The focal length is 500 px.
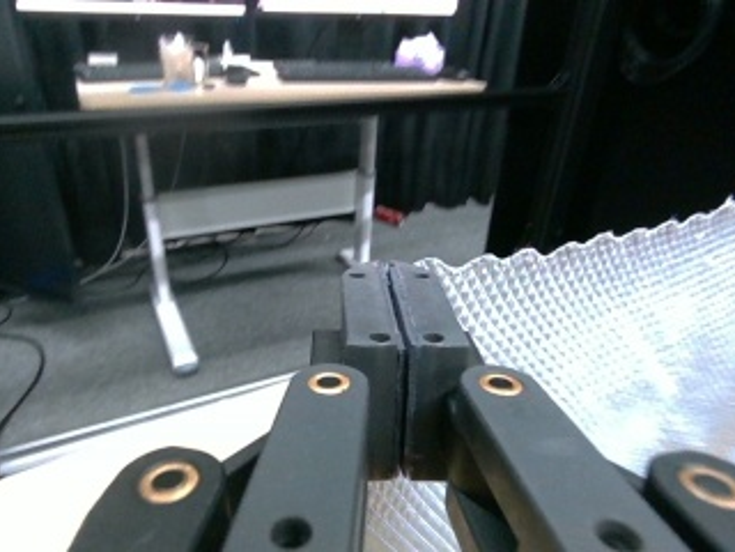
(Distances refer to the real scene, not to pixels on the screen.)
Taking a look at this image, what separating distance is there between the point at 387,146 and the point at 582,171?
963mm

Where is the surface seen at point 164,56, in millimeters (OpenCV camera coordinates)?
(-435, -470, 1037)

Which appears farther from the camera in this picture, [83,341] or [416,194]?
[416,194]

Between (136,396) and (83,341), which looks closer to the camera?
(136,396)

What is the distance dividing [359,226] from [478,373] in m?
1.75

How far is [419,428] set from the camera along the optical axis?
0.08m

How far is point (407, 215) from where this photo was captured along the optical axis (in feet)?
8.07

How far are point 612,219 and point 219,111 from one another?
3.626 ft

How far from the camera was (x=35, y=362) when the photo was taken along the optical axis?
4.346ft

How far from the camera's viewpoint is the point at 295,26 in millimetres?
1667

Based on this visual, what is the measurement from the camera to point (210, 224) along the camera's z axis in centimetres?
156.9

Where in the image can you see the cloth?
(653,334)

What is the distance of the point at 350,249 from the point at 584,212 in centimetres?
87.6

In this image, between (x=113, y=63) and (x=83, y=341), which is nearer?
(x=113, y=63)

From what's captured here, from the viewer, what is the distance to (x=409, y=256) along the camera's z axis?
2085mm

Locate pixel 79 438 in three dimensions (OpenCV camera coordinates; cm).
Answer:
(-67.7, 38.0, 112.2)

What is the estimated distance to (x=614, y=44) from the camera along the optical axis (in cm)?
129.1

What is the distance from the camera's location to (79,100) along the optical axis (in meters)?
0.95
